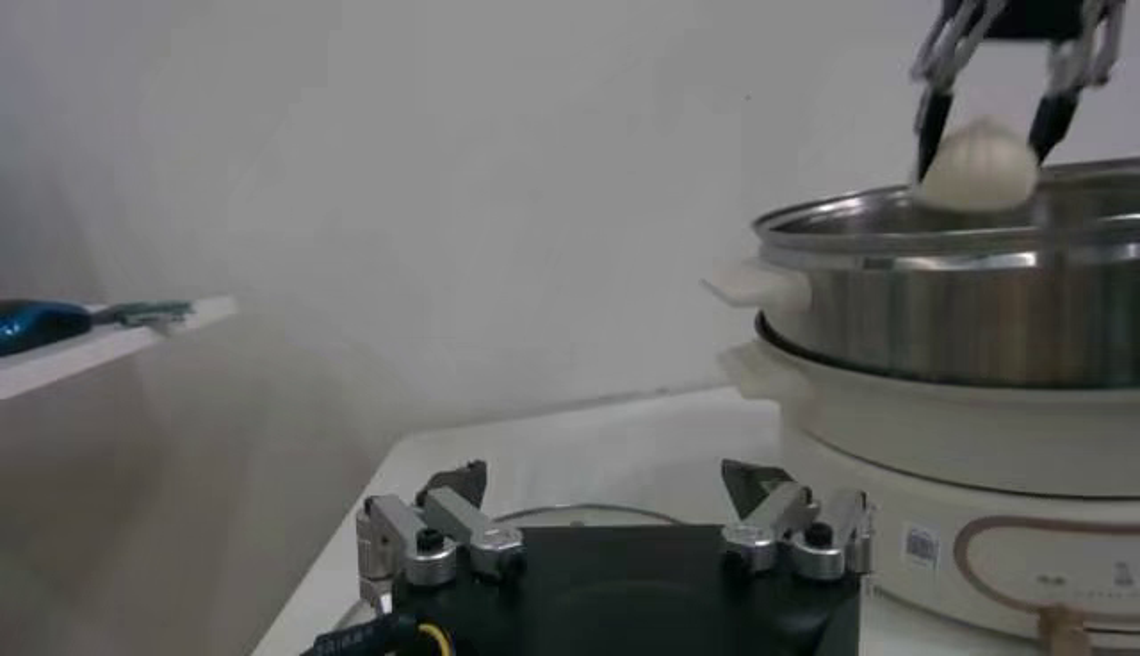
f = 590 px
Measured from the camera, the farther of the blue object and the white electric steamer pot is the blue object.
